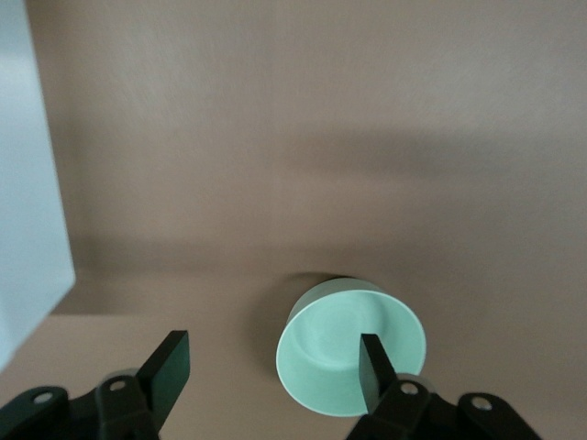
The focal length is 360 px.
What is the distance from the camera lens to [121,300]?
0.30 metres

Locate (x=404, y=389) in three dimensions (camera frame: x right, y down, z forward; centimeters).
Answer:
(3.3, 5.1, 10.9)

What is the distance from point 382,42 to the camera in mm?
256

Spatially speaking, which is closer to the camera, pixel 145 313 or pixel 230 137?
pixel 230 137

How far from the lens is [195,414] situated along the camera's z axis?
1.133ft

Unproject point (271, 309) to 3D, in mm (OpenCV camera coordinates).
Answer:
(-22, 76, 315)

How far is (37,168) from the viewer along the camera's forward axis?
0.833 ft

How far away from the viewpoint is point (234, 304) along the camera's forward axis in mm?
312

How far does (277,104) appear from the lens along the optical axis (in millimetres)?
264

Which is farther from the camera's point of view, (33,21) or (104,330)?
(104,330)

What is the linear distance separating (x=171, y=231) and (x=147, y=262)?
3.6 centimetres

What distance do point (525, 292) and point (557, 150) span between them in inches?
5.06

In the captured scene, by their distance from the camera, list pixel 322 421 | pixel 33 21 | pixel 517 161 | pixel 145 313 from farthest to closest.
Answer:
pixel 322 421
pixel 145 313
pixel 517 161
pixel 33 21

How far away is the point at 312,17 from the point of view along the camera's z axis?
24.9 cm

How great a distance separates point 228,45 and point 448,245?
0.24 meters

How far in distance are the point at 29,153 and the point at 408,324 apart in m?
0.31

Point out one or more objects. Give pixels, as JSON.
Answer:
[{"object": "bowl", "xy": [353, 356]}]

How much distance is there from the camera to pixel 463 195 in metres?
0.29
